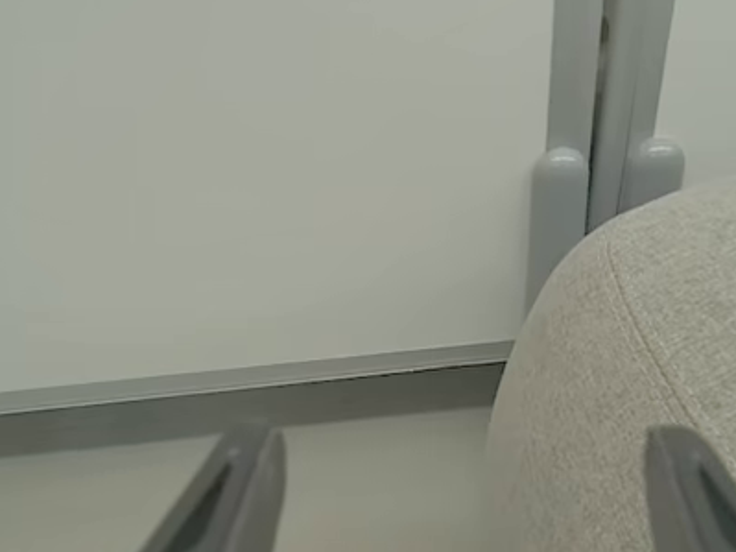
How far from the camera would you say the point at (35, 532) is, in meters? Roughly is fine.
0.67 meters
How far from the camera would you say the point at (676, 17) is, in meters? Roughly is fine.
0.60 meters
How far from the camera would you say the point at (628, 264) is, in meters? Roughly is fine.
0.34 meters
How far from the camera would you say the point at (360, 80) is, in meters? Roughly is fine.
0.61 meters
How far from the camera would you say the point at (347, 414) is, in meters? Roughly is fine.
0.77 meters
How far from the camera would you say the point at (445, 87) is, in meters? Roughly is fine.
0.61 meters
